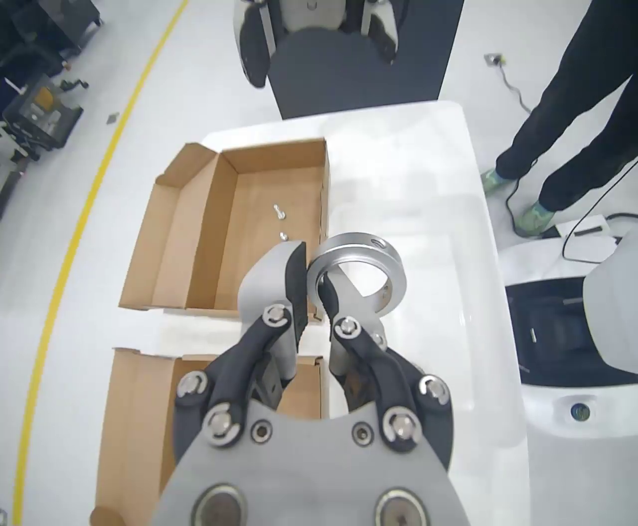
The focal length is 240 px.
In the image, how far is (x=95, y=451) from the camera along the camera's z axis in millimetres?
1121

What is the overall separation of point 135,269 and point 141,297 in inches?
2.60

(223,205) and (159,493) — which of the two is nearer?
(159,493)

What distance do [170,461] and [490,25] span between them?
2796 millimetres

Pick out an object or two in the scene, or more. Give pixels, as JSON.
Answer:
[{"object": "silver metal ring", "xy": [356, 270]}]

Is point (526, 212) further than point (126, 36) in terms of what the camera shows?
No

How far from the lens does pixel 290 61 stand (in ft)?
3.081

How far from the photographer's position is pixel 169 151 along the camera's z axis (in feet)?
5.543

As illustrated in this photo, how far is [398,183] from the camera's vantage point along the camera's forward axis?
44.3 cm

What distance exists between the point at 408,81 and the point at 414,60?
9.1 cm

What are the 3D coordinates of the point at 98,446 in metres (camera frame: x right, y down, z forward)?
(-1.104, 0.933, 1.127)

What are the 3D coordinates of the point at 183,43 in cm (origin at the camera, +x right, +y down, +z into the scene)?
(-126.8, -222.4, 220.7)

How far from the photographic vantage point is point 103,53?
258.9 cm

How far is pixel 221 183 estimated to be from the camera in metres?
0.470

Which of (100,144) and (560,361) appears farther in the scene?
(100,144)

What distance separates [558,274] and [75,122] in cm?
370.4

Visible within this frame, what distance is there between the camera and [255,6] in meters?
0.170

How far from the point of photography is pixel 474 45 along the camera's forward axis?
148.7cm
